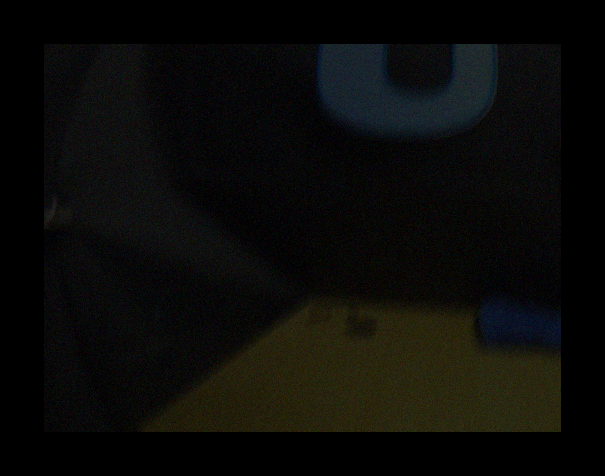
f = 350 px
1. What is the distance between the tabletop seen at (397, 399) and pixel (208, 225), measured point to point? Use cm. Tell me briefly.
It's about 50.9 cm.
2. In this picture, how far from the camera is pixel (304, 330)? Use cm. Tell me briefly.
54.5 cm from the camera.
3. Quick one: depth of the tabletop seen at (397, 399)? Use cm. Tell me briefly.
I'd estimate 30.7 cm.
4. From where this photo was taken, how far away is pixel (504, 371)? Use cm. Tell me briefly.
Looks like 34.3 cm.
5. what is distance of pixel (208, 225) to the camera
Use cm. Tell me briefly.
Somewhere near 67.2 cm.
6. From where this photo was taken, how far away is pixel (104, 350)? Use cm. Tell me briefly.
Estimated at 54.9 cm.
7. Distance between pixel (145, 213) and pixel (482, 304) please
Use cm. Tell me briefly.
Estimated: 66.8 cm.
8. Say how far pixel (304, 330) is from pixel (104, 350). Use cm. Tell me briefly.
Estimated: 39.3 cm.
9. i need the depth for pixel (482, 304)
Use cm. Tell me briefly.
Around 56.0 cm.
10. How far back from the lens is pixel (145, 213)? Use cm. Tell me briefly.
Its depth is about 62.6 cm.
